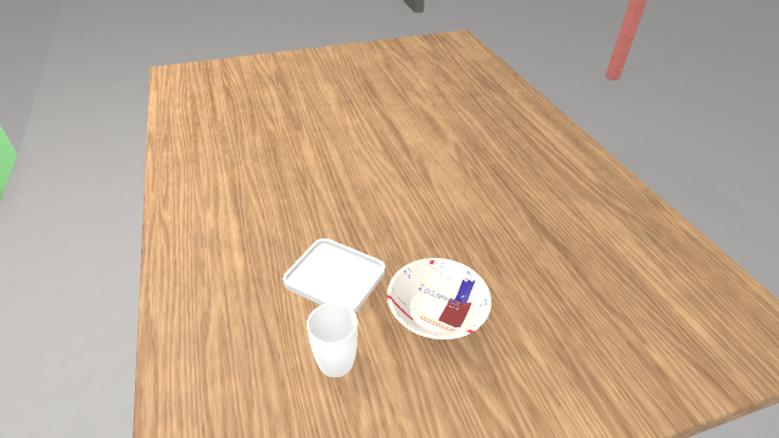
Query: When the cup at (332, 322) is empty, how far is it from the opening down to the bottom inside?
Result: 0.074 m
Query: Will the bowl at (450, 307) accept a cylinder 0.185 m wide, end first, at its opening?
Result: no
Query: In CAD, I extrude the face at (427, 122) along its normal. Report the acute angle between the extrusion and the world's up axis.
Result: 0 degrees
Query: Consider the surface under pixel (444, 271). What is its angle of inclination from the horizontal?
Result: 47 degrees
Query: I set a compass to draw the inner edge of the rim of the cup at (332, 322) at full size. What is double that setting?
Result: 0.051 m
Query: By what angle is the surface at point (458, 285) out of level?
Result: 44 degrees
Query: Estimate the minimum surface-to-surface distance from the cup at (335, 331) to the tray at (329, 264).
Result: 0.047 m
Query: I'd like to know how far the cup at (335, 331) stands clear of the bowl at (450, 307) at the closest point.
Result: 0.055 m
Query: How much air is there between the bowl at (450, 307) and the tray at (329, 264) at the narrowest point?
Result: 0.037 m
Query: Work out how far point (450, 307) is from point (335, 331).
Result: 0.158 m
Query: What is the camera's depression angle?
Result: 42 degrees
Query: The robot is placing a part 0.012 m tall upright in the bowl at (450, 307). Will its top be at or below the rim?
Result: yes
